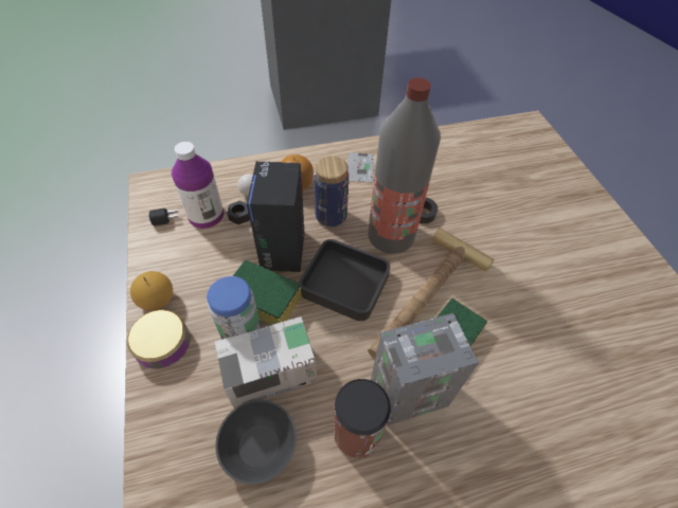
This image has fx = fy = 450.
Judging by eye, the box located at (423, 366) is 51 cm from the camera.
Of the pair pixel (292, 388) and pixel (525, 293), the one farther out is pixel (525, 293).
Along the camera's viewing axis, the bottle located at (196, 187) is 75 cm out.
The direct distance between pixel (371, 253) and the can located at (360, 417) works out to 32 cm.
